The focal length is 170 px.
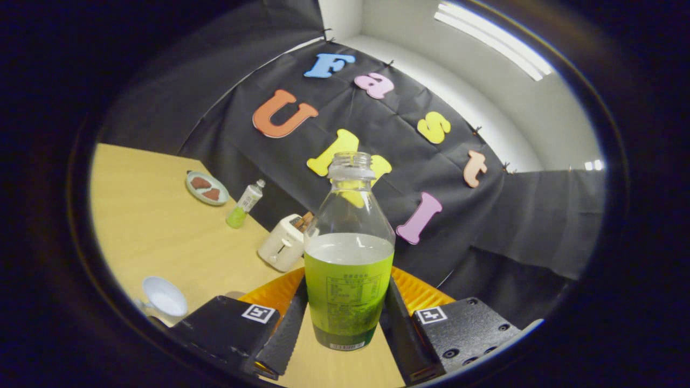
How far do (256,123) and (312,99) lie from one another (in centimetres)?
34.9

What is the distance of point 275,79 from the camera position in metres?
0.765

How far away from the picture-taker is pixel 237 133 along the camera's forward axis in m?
0.752

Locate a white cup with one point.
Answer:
[165, 296]

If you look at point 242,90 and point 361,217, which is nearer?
point 361,217

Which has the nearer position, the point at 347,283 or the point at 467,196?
the point at 347,283

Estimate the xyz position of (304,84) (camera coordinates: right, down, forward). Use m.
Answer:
(-0.272, -0.784, 0.803)

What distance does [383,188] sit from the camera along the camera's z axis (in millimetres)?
865

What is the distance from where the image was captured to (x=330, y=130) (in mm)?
838

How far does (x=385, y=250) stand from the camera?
9.9 cm

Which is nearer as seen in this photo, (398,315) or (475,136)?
(398,315)

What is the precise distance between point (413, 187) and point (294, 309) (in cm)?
88.7

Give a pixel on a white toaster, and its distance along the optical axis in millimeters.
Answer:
(282,243), 498 millimeters

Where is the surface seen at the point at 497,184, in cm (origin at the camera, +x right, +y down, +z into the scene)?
(103.8, -10.4, 88.3)

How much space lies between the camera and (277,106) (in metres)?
0.785

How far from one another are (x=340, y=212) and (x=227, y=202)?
800mm

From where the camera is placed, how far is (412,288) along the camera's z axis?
0.095 meters

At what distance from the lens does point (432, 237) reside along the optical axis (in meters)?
0.868

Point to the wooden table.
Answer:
(156,232)

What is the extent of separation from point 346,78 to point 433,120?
0.621 meters
